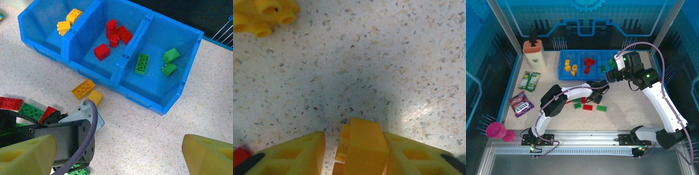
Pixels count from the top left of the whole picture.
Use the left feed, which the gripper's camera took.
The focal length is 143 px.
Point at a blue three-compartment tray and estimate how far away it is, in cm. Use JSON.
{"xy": [144, 99], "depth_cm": 36.7}
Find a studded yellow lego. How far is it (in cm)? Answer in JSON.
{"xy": [83, 88], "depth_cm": 41.5}
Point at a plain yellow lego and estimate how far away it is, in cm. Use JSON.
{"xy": [95, 97], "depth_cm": 38.9}
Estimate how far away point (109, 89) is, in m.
0.431
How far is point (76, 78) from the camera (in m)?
0.440
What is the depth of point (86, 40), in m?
0.432
